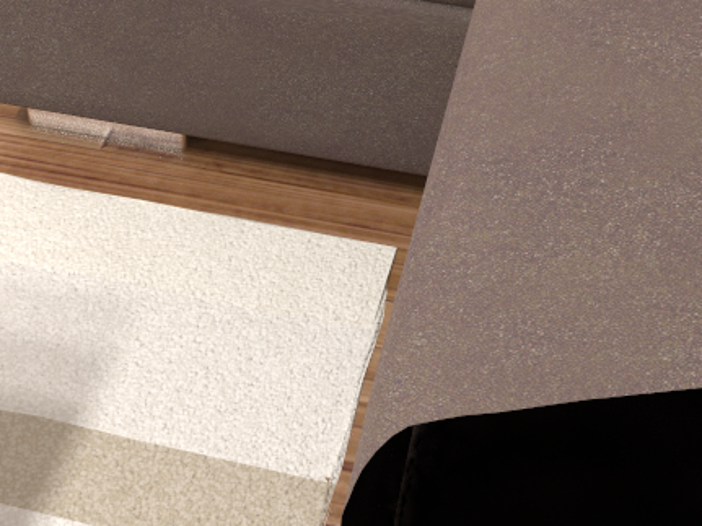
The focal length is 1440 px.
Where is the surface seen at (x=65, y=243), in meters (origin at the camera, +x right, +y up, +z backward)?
(-0.35, 0.02, -1.75)

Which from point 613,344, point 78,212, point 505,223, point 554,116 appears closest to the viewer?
point 613,344

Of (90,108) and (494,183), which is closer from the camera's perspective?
(494,183)

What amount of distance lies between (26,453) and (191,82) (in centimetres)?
52

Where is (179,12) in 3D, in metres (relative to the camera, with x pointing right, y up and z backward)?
(-0.20, 0.30, -1.71)

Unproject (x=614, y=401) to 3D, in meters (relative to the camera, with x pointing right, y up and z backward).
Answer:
(0.22, -0.12, -1.22)

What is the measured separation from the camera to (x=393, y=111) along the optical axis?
5.73 ft

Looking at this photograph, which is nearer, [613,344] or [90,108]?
[613,344]

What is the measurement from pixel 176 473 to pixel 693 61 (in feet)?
2.31

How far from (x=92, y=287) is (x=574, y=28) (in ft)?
2.49

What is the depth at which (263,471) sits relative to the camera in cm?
152

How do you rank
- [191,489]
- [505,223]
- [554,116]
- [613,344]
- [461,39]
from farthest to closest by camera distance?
[461,39] → [191,489] → [554,116] → [505,223] → [613,344]

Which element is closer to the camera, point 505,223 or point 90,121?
point 505,223

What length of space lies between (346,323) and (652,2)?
63 cm

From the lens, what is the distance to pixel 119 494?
1486 millimetres

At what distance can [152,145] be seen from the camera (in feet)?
6.27

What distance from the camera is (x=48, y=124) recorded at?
192cm

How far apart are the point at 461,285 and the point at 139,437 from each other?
686 mm

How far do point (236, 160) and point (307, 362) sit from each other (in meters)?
0.37

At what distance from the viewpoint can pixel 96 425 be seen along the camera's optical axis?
5.09ft

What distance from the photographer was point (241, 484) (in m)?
1.51

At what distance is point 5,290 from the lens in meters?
1.69

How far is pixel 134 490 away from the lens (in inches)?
58.7
